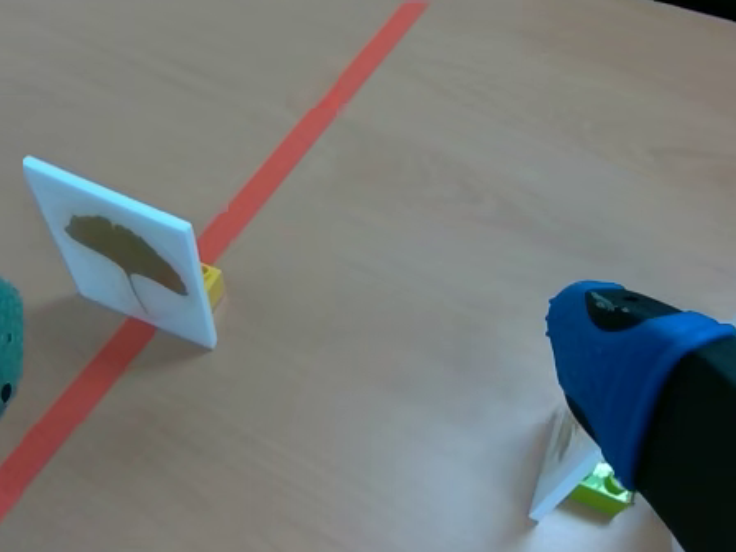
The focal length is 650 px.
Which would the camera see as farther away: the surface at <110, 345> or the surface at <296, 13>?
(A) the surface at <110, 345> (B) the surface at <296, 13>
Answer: (B) the surface at <296, 13>
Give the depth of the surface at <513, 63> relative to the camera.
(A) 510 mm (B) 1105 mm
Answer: (A) 510 mm
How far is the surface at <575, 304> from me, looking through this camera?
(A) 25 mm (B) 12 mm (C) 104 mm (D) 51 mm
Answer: (C) 104 mm
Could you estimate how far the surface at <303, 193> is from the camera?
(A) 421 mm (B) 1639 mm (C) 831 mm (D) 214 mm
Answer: (A) 421 mm
